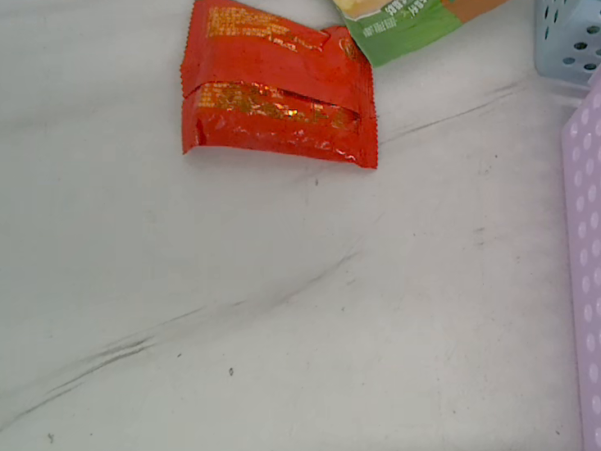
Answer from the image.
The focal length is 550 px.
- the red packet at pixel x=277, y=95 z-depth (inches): 11.6
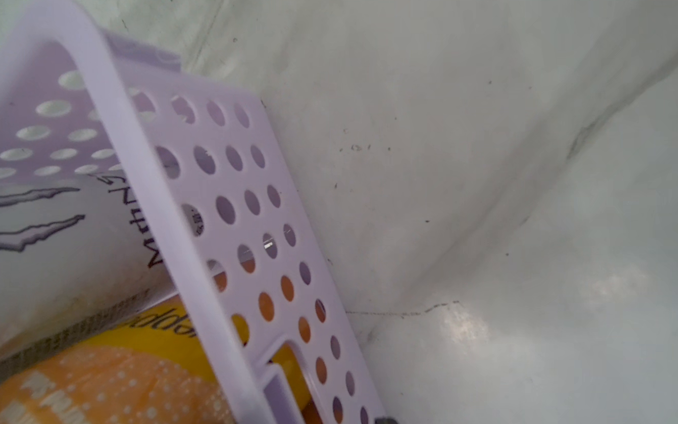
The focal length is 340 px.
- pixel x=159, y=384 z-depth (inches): 2.9
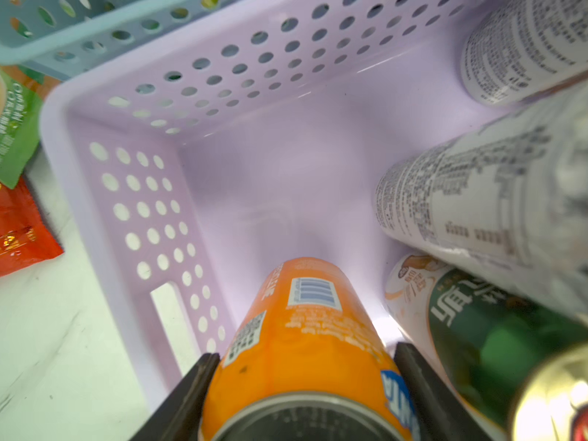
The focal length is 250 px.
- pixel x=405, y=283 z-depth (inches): 6.2
